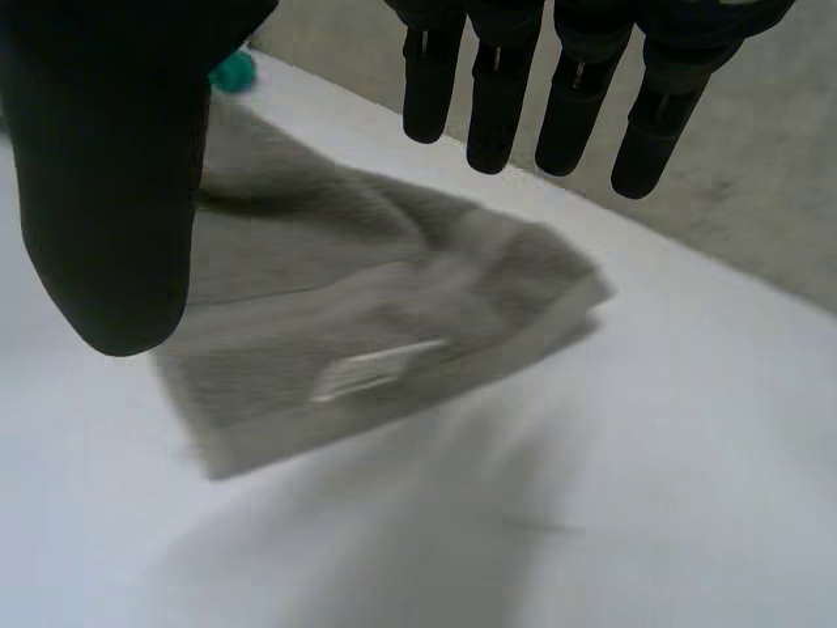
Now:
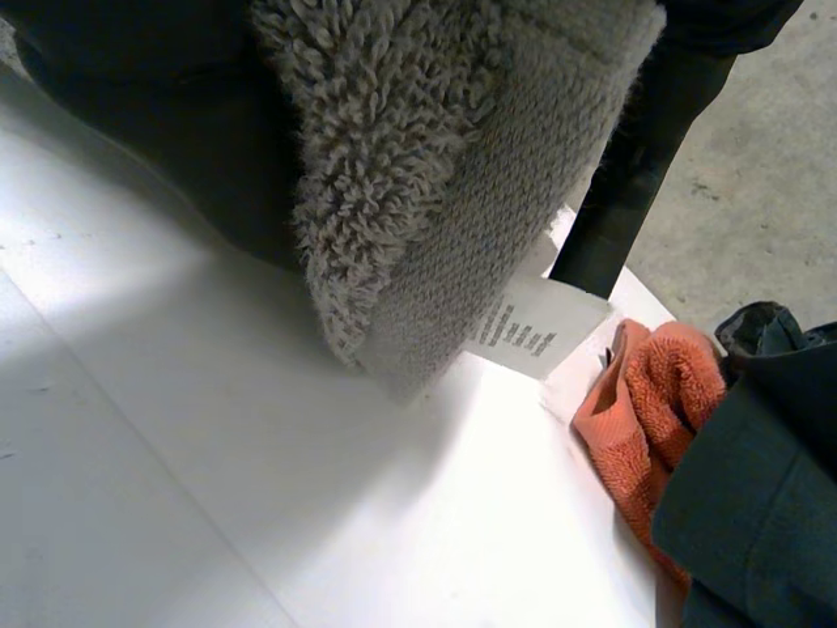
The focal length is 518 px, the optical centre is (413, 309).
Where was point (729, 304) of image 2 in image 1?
out of view
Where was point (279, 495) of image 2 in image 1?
out of view
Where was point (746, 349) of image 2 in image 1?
out of view
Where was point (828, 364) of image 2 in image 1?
out of view
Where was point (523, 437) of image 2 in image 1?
out of view
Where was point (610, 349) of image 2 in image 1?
out of view
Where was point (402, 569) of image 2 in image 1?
out of view
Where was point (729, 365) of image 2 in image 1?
out of view
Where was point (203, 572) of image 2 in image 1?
out of view
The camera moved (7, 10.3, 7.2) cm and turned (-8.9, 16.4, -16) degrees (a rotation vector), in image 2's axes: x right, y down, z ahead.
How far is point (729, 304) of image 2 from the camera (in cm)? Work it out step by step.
Match in image 1: out of view, so can't triangulate
Estimated depth ≈ 55.1 cm
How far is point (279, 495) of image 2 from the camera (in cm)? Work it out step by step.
Match in image 1: out of view, so can't triangulate
Estimated depth ≈ 12.9 cm
